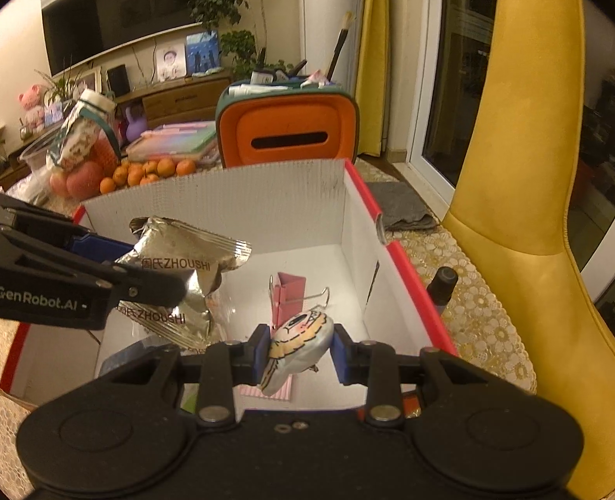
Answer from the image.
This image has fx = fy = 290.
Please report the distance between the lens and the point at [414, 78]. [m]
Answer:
1.173 meters.
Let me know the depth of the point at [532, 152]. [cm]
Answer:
24.7 centimeters.
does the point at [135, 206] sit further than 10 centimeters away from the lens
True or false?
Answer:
True.
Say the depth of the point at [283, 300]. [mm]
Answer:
228 millimeters.
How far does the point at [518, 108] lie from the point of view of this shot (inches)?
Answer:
9.5 inches.
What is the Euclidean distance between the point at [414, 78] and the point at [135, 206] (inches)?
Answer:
55.4 inches.
